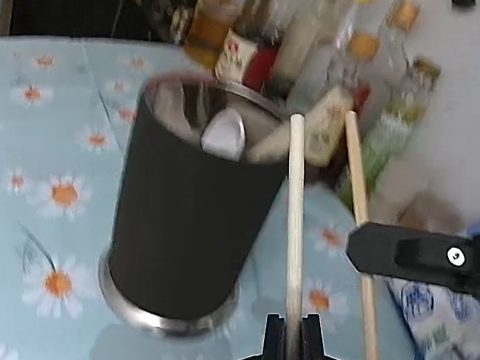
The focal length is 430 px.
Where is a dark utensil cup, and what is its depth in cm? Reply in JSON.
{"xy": [191, 210], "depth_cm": 23.9}
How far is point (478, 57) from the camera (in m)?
0.43
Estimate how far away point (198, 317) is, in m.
0.32
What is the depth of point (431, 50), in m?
0.48
